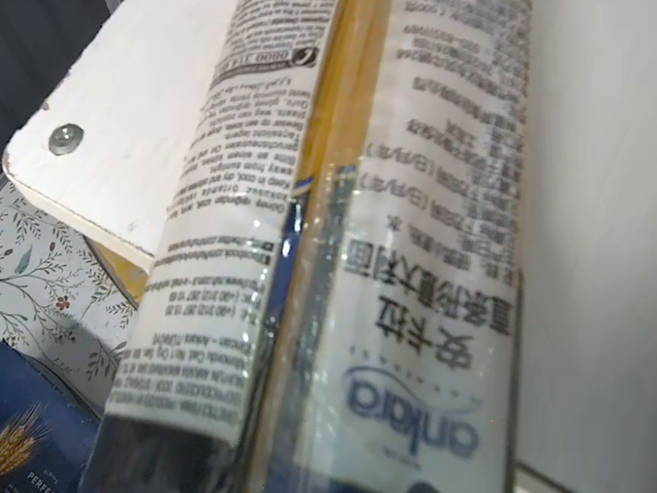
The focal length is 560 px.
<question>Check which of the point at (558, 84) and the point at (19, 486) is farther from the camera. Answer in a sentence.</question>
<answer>The point at (19, 486) is further.</answer>
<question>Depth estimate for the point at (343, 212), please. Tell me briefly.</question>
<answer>Estimated at 11.0 cm.</answer>
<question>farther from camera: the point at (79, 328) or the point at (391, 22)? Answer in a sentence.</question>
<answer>The point at (79, 328), it's more distant.</answer>
